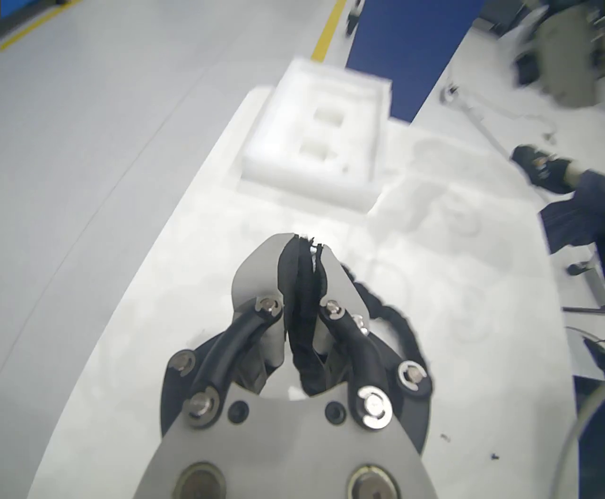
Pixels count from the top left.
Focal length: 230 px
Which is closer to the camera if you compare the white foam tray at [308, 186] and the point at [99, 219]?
The white foam tray at [308, 186].
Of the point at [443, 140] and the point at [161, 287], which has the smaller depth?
The point at [161, 287].
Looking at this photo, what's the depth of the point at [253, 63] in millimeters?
Roughly 1640mm.
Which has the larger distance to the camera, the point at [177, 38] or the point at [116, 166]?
The point at [177, 38].
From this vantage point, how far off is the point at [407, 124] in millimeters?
Roughly 449mm.
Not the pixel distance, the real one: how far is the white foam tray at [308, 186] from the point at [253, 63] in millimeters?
Roughly 1898mm.
